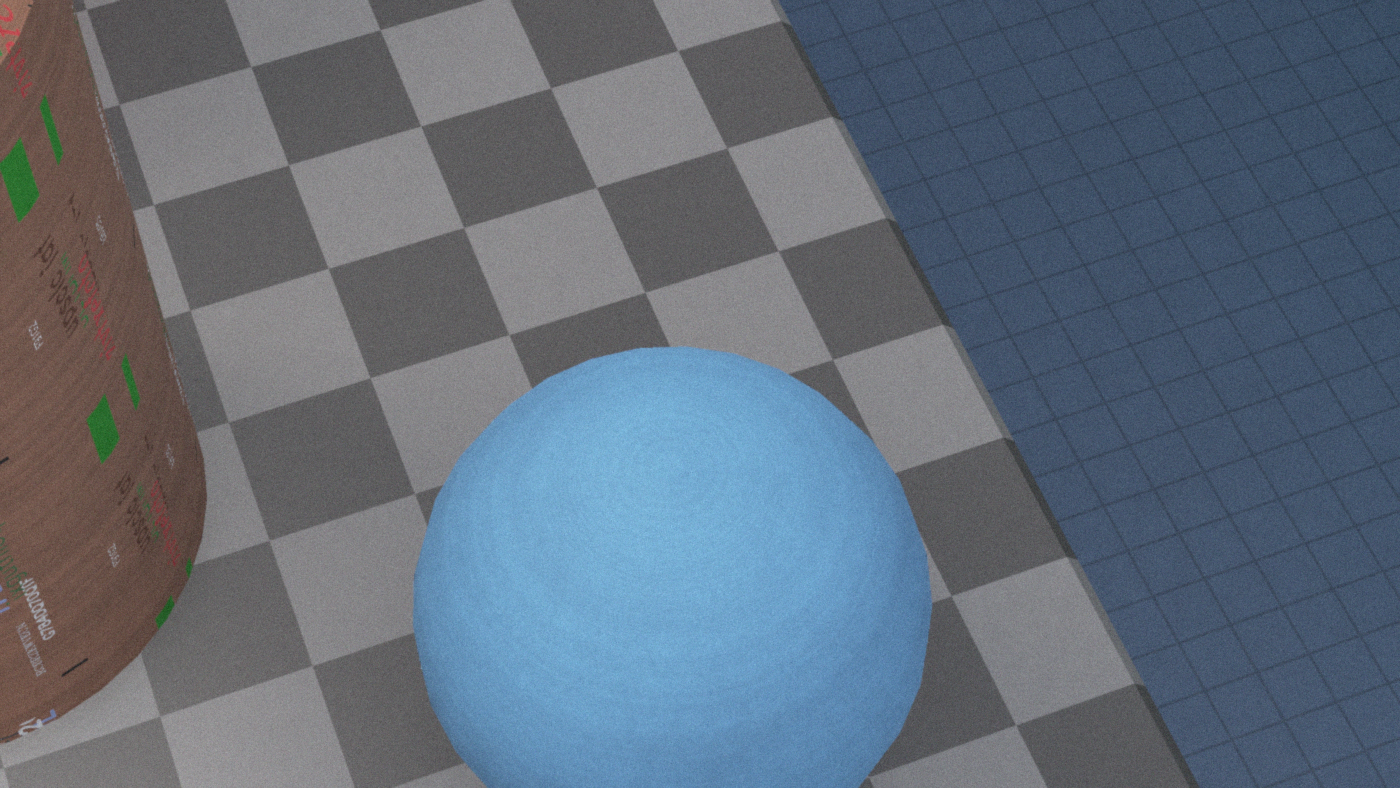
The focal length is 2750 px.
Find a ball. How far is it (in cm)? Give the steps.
Position in the image: (672, 584)
Edges: (416, 567), (927, 567)
Span in the image = 927 − 416 = 511 px
True span ≈ 6.4 cm
Distance from the camera = focal length × true span ÷ span in the image = 2750 × 6.4 ÷ 511 = 34.4 cm
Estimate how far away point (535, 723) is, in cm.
32.9
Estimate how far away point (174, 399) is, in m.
0.374
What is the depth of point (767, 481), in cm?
32.9
